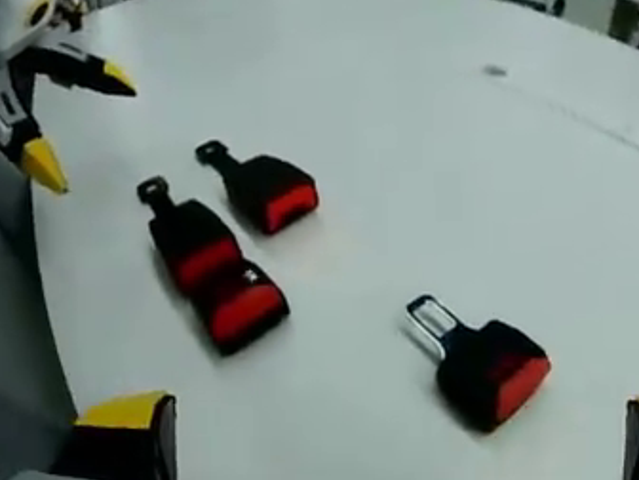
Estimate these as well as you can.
Relative to the camera, the spot at pixel (550,341) is deeper than the spot at pixel (305,458) by 2.9 cm.
The spot at pixel (248,143) appears at a camera distance of 40.6 cm.
The real-world distance between the spot at pixel (305,458) and the spot at pixel (248,143) is approximately 31.0 cm.
The spot at pixel (134,33) lies at a distance from the spot at pixel (550,341) of about 106.6 cm.
From the lens, the spot at pixel (134,33) is about 85.4 cm away.
Of the spot at pixel (369,145) and the spot at pixel (619,229), the camera is farther from the spot at pixel (369,145).
The z-distance from the camera to the spot at pixel (415,168) is 35.7 cm.
